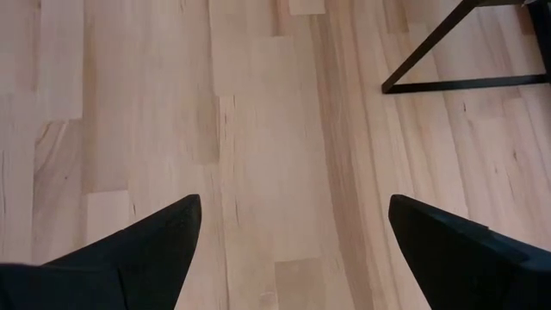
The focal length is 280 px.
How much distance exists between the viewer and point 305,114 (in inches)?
11.96

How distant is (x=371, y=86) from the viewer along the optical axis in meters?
0.314

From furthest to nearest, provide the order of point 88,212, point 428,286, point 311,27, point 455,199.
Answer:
point 311,27
point 455,199
point 88,212
point 428,286

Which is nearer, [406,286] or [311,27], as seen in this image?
[406,286]

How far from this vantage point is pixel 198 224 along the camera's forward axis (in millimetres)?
103

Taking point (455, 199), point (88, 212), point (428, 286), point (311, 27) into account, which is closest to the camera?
point (428, 286)

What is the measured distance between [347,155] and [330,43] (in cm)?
13.1

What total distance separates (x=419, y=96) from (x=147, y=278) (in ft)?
1.080

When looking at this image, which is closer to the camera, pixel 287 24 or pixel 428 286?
pixel 428 286

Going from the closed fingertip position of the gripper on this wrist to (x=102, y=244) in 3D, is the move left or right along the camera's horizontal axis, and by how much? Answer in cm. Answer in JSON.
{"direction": "left", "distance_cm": 5.1}

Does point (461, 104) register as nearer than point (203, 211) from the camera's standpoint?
No

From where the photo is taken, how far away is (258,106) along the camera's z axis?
0.302 meters

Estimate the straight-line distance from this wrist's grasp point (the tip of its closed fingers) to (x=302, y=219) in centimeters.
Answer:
18.1

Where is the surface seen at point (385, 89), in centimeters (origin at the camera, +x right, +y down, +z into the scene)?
(12.2, -7.4, 30.8)

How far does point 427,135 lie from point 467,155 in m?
0.049

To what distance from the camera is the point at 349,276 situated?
0.277 m

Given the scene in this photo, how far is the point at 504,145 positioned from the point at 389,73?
15.2 cm

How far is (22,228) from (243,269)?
216 mm

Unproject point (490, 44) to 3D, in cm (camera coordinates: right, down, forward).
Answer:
(25.8, -13.5, 33.2)

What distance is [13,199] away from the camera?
0.272 metres

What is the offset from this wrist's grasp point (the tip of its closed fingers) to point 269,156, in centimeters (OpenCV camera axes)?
(-1.6, -1.9, 18.4)

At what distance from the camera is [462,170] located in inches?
11.93

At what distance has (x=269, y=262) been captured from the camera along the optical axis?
275mm

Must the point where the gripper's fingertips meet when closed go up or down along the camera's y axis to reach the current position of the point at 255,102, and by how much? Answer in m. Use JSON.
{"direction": "up", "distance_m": 0.077}

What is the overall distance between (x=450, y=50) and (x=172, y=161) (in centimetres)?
34.1

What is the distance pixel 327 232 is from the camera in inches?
11.16

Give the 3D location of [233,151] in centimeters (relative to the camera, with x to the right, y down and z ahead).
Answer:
(-4.2, -0.5, 29.2)
